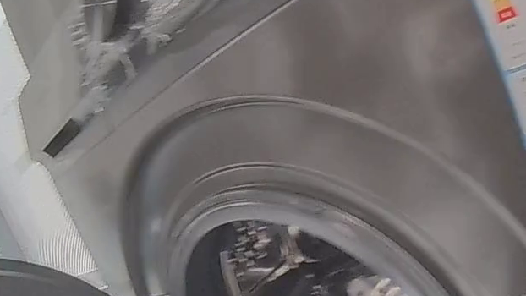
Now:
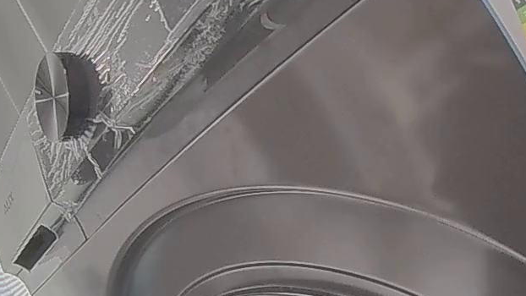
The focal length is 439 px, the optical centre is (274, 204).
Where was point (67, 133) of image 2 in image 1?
[108, 36]
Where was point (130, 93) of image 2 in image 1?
[167, 7]
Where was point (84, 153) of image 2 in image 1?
[120, 55]
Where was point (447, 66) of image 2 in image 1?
[426, 16]
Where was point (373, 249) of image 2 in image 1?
[351, 160]
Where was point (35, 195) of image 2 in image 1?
[70, 90]
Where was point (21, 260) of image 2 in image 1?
[48, 148]
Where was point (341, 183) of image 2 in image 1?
[331, 100]
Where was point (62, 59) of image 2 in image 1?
out of view
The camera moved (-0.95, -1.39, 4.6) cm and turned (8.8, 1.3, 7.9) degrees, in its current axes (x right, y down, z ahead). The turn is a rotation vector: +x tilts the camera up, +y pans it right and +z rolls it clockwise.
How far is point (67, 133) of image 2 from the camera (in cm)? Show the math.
In image 1: (108, 36)
Lens distortion: too large to triangulate
Depth ≈ 26.3 cm
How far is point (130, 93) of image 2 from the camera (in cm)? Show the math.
In image 1: (167, 7)
Lens distortion: too large to triangulate
Depth ≈ 23.1 cm
